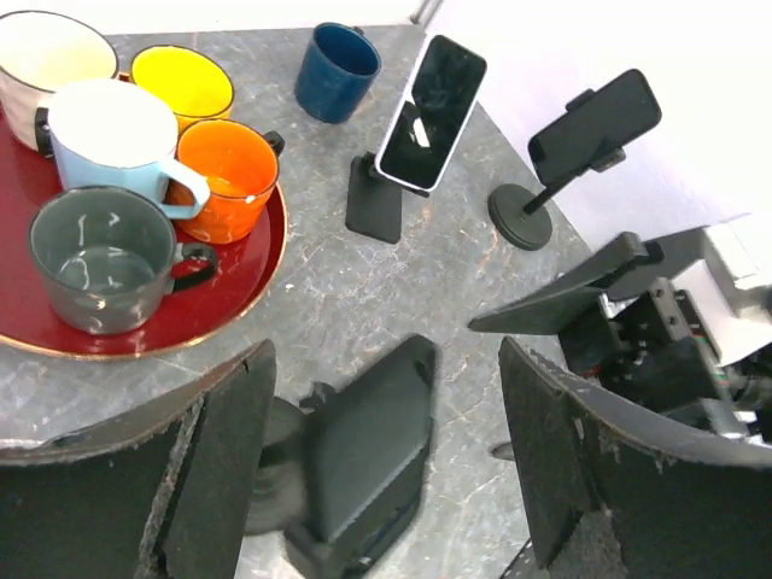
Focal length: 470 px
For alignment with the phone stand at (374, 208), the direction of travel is left.
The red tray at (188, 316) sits 12.8 inches from the gripper's fingertips.
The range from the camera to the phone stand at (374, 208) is 22.8 inches.
